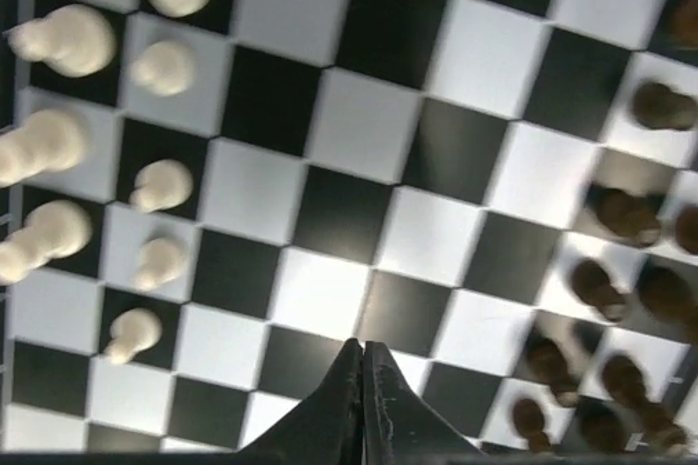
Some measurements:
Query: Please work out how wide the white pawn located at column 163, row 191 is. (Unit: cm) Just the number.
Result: 1.9
